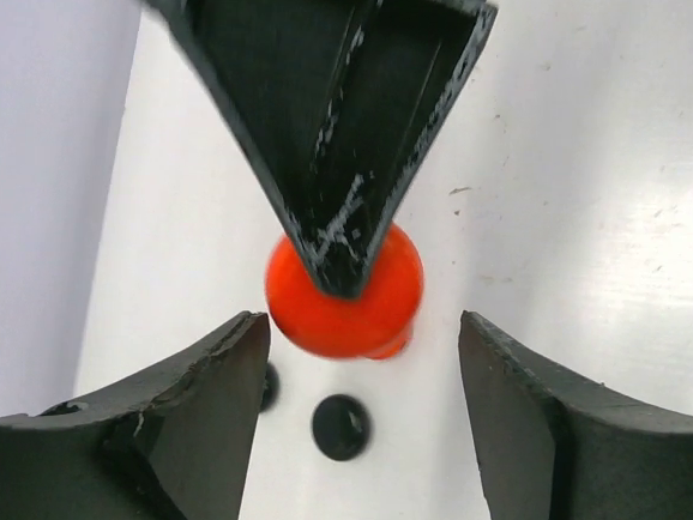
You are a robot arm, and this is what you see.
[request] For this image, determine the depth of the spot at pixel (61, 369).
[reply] 0.600 m
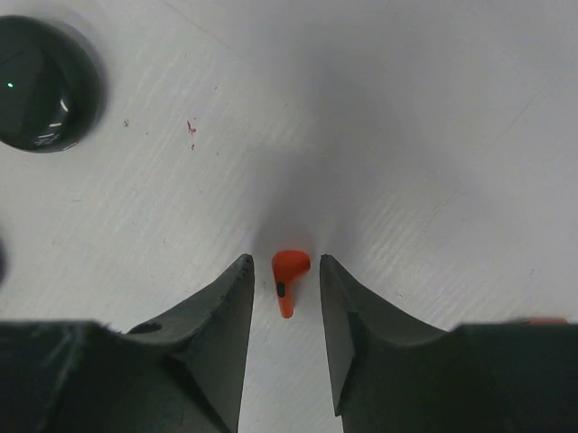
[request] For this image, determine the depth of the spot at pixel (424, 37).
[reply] 0.129 m
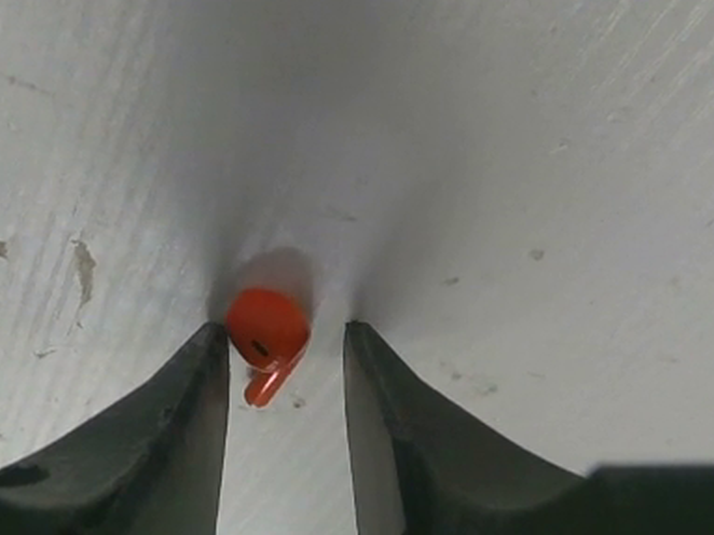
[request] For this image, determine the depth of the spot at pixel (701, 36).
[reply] 0.113 m
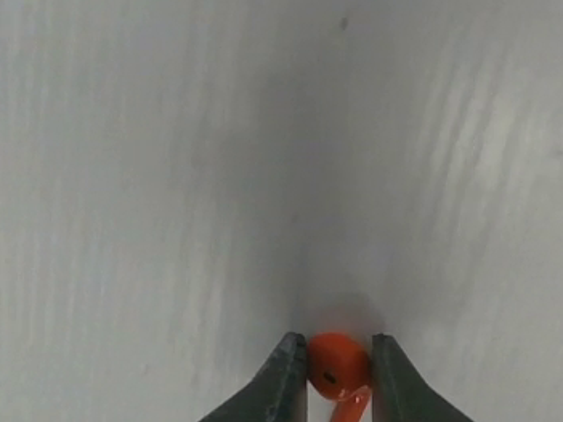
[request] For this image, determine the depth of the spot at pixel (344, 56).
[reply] 0.129 m
